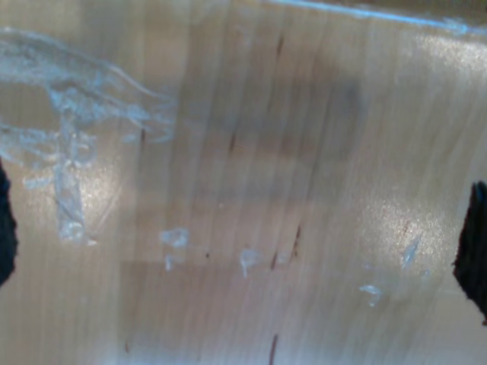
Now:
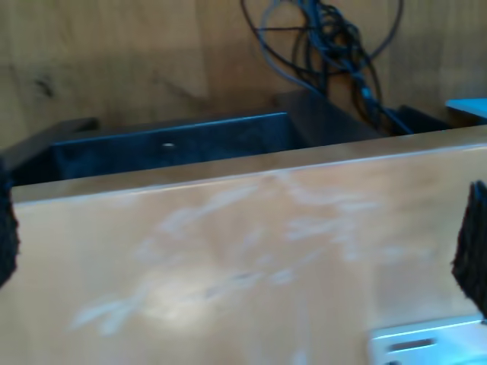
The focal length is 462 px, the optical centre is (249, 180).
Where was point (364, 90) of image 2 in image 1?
out of view
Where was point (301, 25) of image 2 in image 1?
out of view
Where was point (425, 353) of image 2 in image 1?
out of view
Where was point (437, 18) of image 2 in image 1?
out of view
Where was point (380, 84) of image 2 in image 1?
out of view
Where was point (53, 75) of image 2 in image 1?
out of view
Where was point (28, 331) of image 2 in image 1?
out of view
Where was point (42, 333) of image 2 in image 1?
out of view
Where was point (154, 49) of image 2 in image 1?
out of view
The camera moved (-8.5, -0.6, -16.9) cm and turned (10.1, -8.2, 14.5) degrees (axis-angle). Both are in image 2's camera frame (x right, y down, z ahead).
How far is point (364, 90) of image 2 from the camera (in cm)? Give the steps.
In image 1: out of view, so can't triangulate
Depth by eye ≈ 55.0 cm
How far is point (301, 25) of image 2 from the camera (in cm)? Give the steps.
In image 1: out of view, so can't triangulate
Depth by eye ≈ 52.3 cm
